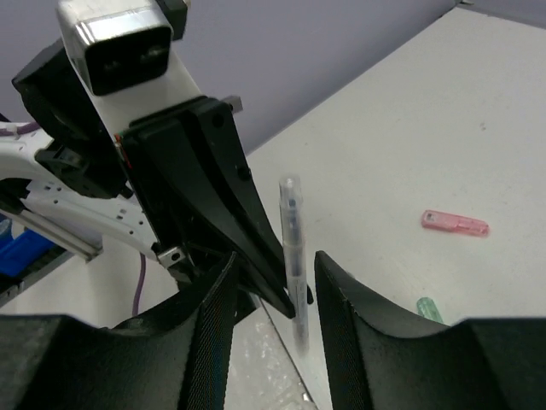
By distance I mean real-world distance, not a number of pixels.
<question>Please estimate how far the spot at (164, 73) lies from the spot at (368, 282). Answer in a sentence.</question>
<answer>Between the spot at (164, 73) and the spot at (368, 282), the distance is 39.6 cm.</answer>
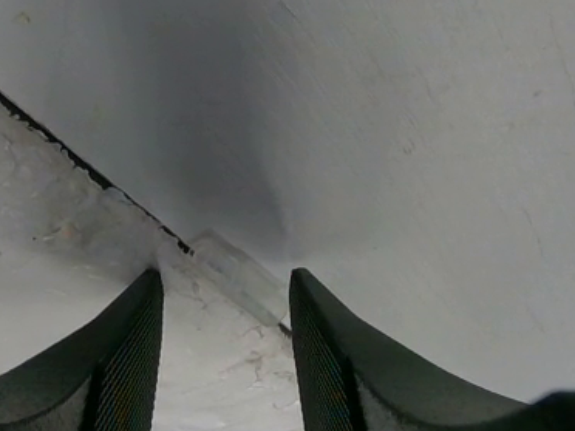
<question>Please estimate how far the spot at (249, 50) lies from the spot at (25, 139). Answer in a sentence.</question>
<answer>Between the spot at (249, 50) and the spot at (25, 139), the distance is 4.6 cm.</answer>
